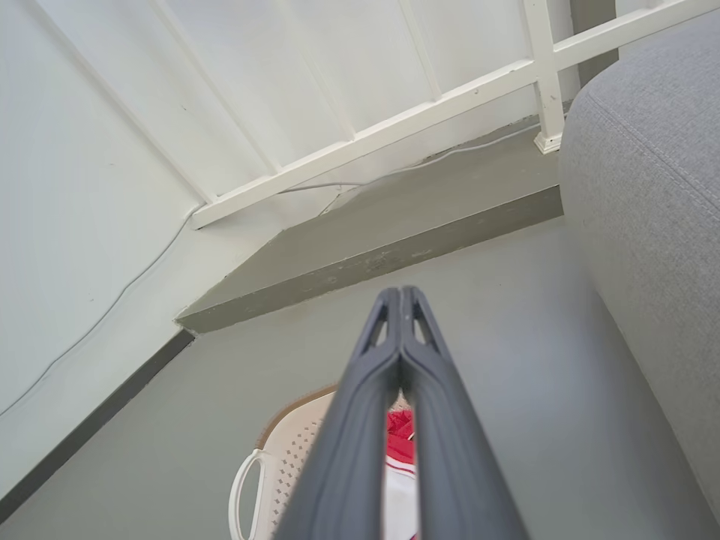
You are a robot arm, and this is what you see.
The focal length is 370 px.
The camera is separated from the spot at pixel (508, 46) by 818 mm.
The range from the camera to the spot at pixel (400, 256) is 773 mm.
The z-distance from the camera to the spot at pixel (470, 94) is 672 mm.
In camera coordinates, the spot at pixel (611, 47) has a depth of 595 mm.
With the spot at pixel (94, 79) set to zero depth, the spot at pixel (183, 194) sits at 154 mm.
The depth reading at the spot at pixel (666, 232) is 236 mm.
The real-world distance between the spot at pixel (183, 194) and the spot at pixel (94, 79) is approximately 275 mm.
